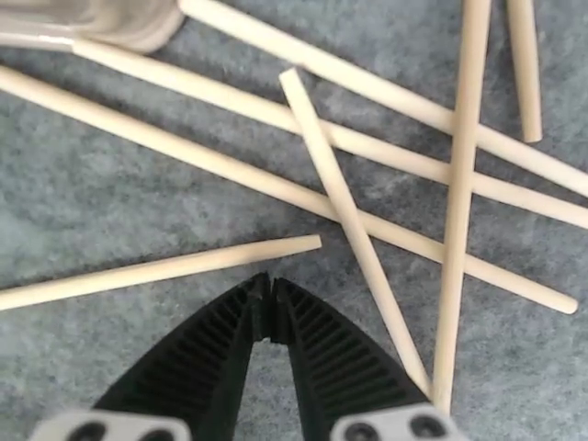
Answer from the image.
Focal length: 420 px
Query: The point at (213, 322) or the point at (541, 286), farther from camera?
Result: The point at (541, 286)
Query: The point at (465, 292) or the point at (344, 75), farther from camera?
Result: The point at (465, 292)
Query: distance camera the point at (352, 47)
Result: 10.9 centimetres
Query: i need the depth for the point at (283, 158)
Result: 11.4 centimetres
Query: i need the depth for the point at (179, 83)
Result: 10.4 centimetres
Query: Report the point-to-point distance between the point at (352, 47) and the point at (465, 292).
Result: 8.0 centimetres
